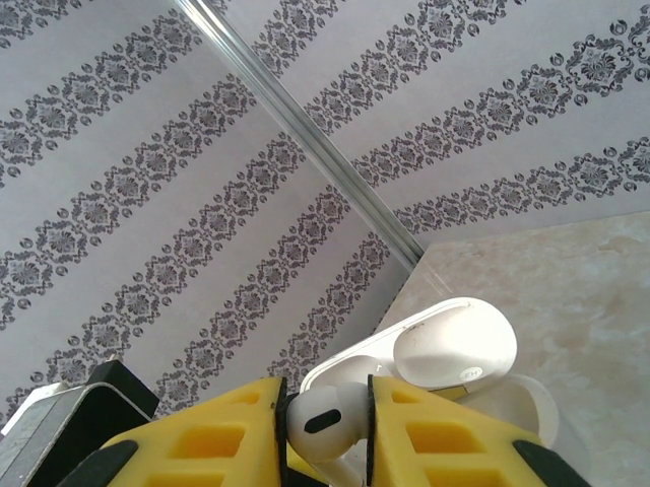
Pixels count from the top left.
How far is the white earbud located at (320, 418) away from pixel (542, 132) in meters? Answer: 0.541
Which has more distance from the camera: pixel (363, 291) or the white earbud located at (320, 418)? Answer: pixel (363, 291)
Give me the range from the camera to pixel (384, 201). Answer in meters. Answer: 0.811
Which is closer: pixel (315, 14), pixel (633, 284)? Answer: pixel (633, 284)
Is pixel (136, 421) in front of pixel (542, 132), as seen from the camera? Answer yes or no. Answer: Yes.
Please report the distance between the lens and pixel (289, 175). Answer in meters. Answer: 0.751
